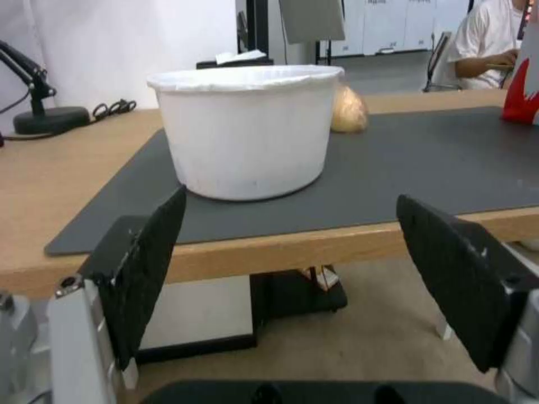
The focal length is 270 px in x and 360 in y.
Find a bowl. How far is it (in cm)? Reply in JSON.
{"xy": [246, 135], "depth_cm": 25.7}
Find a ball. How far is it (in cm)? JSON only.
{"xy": [347, 109], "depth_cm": 48.0}
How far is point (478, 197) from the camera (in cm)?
29.2
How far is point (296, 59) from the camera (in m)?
2.869
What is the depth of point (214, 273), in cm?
24.8
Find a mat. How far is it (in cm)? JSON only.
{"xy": [420, 161], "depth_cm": 38.0}
